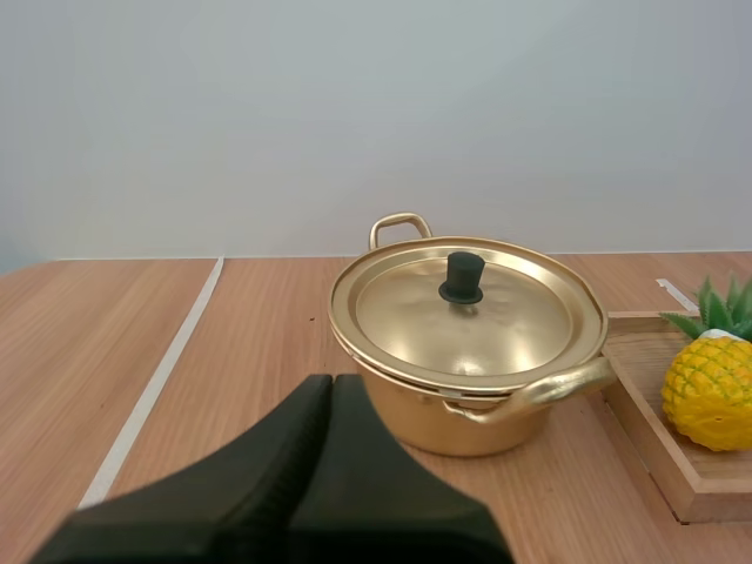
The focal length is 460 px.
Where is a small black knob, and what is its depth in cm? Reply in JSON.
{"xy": [462, 277], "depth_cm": 27.4}
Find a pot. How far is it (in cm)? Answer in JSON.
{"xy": [470, 413], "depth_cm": 22.8}
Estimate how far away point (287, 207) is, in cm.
47.1
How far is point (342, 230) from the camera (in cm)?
48.6
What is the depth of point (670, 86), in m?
0.420
